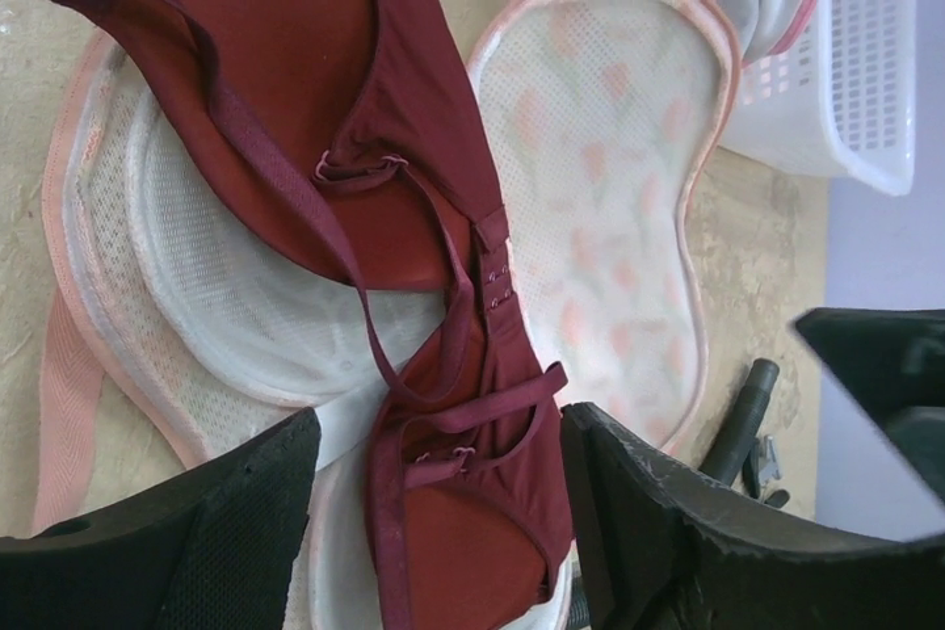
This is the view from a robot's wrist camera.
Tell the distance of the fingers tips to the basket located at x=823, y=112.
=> I estimate 34 cm.
